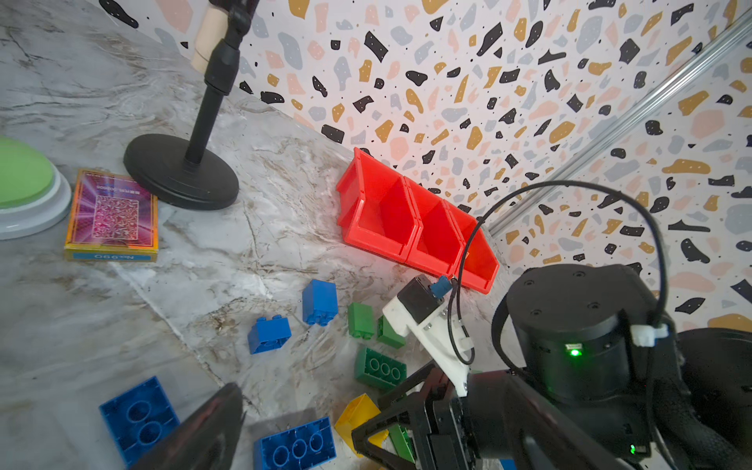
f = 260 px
**Trimming the image upward from its lower edge, which of the blue lego at 139,416 or the blue brick at 270,333 is the last to be trimmed off?
A: the blue lego
B: the blue brick**
B

**Suppose the blue lego at 139,416 is moved to where the yellow lego at 361,410 now sits. Which way does it go in the image, right or left?
A: right
B: left**
A

**If someone wants to set a spoon beside the blue brick at 270,333 on the same side as the gripper, which side, right or left, in the camera's view should they use?
A: right
B: left**
A

**Which side edge of the image is the blue lego at 139,416 not close to, right or left?
A: left
B: right**
B

**In top-left-origin pixel coordinates, is the y of the blue lego at 139,416 minus the y of the blue brick at 270,333 positive or negative?
A: negative
B: positive**
B

